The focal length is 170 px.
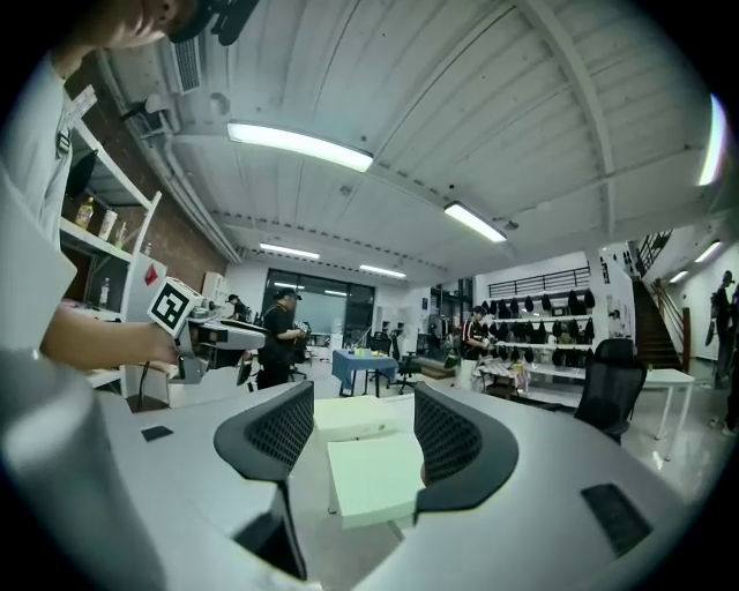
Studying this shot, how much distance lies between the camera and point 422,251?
3687 mm

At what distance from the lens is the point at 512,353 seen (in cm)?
240.5

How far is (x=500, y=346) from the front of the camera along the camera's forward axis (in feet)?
8.69

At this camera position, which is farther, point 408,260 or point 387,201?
point 408,260

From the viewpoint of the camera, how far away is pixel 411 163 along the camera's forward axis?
156.2 centimetres

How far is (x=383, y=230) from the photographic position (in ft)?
9.95

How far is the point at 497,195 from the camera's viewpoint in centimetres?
173.9

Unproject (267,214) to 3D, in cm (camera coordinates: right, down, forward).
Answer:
(-172.8, -147.0, 267.1)

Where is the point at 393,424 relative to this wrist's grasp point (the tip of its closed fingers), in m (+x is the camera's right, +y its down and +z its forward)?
(0.115, 0.445, 0.488)

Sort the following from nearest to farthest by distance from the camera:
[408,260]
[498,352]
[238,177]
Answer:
[238,177]
[498,352]
[408,260]

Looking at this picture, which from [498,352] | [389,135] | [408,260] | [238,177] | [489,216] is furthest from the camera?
[408,260]

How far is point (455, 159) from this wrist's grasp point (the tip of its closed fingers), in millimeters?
2180

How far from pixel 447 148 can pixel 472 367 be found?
2.94 meters

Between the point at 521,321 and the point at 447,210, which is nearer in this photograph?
the point at 447,210

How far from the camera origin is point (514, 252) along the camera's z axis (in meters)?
2.88

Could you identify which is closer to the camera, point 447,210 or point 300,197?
point 447,210

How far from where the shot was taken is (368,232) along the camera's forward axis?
3174 millimetres

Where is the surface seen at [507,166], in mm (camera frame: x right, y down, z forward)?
(1515, -1398, 1295)

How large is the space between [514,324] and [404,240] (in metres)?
2.58

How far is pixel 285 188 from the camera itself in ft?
6.79

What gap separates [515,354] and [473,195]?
8.516 ft

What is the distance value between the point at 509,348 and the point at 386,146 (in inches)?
137.75

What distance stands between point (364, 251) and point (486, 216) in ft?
7.95

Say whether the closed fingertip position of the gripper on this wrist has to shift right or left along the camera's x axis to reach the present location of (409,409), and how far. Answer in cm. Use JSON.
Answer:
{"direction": "right", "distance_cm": 23.7}

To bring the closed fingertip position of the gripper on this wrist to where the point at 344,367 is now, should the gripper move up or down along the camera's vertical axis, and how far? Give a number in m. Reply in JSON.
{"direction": "down", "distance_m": 0.891}

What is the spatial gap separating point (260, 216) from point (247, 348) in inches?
135.01

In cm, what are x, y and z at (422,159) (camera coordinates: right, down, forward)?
(58.6, -143.2, 149.4)
